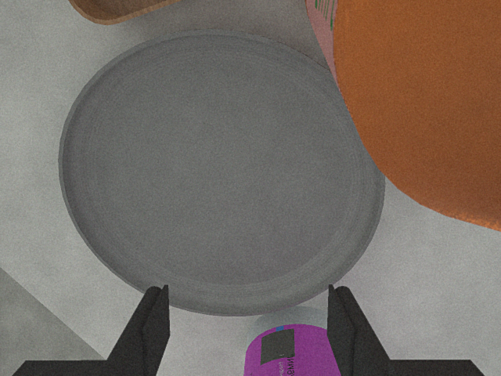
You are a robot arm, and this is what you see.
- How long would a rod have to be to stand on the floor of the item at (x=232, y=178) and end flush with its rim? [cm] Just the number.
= 1.2
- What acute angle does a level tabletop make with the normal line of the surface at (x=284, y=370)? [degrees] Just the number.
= 0
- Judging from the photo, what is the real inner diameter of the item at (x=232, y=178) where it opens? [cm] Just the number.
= 16.2
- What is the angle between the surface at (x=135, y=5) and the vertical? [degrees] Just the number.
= 90
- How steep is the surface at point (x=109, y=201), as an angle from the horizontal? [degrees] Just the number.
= 0
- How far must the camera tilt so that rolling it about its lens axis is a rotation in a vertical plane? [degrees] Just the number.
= 60
